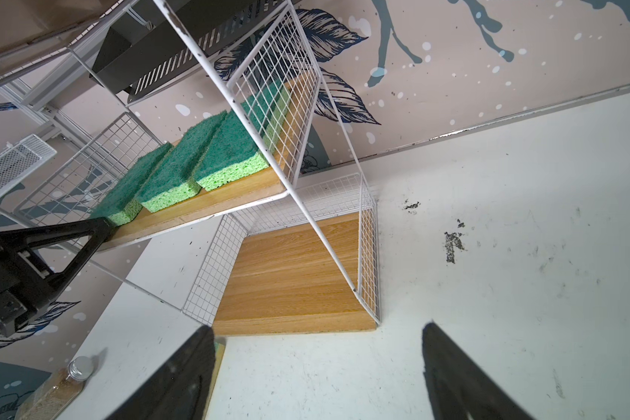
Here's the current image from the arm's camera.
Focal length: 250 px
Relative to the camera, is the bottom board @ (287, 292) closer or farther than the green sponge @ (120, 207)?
farther

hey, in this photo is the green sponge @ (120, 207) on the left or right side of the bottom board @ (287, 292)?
left

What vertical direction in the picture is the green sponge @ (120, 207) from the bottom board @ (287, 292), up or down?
up

